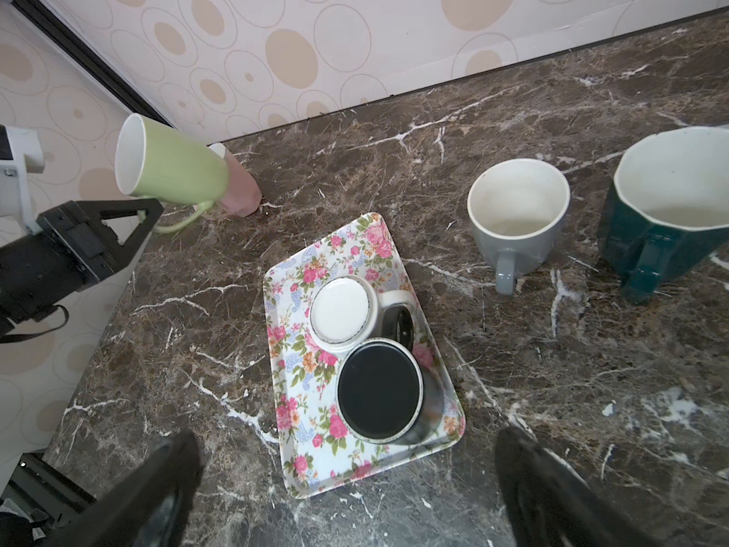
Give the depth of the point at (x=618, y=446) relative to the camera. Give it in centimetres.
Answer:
26.4 cm.
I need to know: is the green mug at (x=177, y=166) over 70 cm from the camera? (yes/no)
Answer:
No.
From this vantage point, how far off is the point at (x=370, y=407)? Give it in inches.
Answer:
10.1 in.
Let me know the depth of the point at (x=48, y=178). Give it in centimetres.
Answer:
59.2 cm.
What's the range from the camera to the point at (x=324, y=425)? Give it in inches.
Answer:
14.3 in.
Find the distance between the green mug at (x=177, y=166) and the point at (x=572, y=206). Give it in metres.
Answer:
0.452 m.
